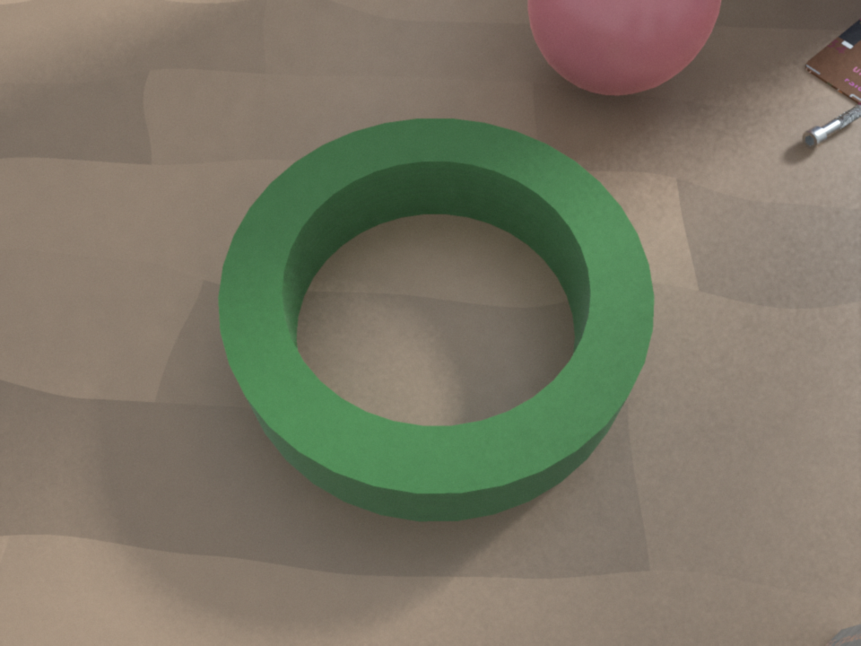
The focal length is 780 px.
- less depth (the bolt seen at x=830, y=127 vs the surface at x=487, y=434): surface at x=487, y=434
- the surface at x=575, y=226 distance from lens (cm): 20.0
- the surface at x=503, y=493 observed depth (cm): 17.5
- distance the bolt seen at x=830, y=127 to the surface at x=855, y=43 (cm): 4.6
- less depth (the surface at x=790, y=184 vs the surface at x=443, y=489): surface at x=443, y=489
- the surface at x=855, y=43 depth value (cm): 26.5
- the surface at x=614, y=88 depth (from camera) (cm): 23.3
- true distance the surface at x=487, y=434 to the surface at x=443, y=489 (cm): 1.6
